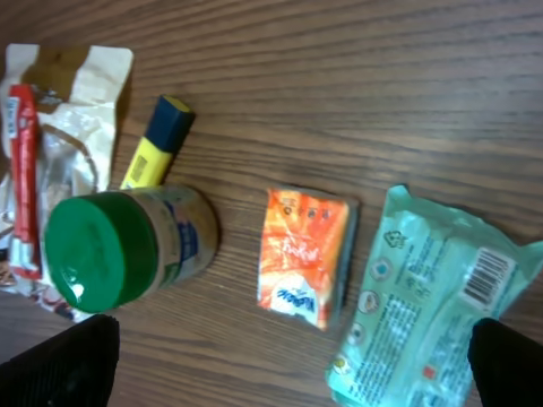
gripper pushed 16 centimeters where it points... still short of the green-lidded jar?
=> No.
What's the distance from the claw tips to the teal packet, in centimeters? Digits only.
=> 11.6
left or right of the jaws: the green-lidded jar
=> left
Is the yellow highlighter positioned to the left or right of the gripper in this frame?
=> left
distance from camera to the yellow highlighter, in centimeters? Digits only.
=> 24.6
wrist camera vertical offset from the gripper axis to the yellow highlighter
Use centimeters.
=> 2.0 up
